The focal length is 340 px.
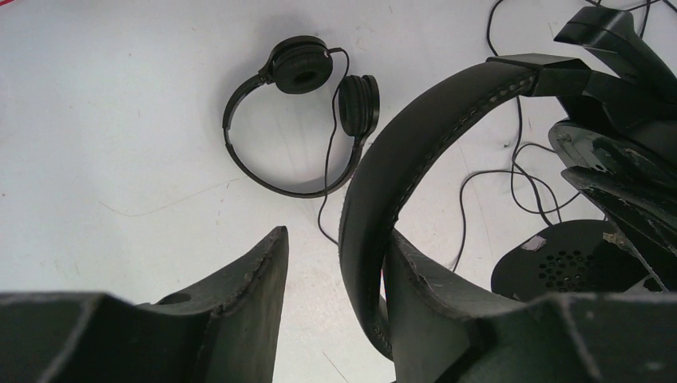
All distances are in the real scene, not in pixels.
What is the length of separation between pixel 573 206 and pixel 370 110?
0.349 metres

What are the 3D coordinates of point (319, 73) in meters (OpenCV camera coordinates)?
(-0.024, -0.133, 0.384)

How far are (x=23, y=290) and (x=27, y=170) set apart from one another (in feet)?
0.424

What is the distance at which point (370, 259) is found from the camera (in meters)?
0.113

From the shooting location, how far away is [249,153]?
0.411 metres

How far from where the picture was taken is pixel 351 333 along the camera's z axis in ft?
1.432

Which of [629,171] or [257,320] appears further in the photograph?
[629,171]

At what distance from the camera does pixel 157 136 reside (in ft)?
1.284

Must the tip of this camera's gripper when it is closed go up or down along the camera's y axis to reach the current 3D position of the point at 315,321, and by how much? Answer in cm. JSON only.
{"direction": "down", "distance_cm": 14.3}

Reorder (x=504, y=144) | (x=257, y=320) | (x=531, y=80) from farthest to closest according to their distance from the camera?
(x=504, y=144), (x=531, y=80), (x=257, y=320)

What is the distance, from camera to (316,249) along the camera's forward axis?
16.81 inches

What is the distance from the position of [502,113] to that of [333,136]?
0.794 ft

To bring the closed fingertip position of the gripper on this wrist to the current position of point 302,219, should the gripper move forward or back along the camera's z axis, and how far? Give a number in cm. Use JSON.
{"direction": "forward", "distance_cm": 27.4}

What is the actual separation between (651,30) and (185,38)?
674 millimetres

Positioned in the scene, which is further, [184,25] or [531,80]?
[184,25]

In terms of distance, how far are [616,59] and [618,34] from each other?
14 mm

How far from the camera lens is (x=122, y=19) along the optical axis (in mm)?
383

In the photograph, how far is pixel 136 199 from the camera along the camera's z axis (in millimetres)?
387

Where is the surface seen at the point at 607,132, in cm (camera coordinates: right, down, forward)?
(10.9, -2.5, 14.0)

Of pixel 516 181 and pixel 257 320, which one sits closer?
pixel 257 320

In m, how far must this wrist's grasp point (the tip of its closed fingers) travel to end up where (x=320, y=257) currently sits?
0.286

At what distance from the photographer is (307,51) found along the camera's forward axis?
1.165 ft

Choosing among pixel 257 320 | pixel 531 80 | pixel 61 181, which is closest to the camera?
pixel 257 320

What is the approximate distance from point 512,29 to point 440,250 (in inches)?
12.78

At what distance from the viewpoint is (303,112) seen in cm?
42.2

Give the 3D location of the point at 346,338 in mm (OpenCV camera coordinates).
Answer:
(7, 186, 435)

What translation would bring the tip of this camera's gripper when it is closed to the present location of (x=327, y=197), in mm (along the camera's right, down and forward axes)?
(-14, -11, 280)
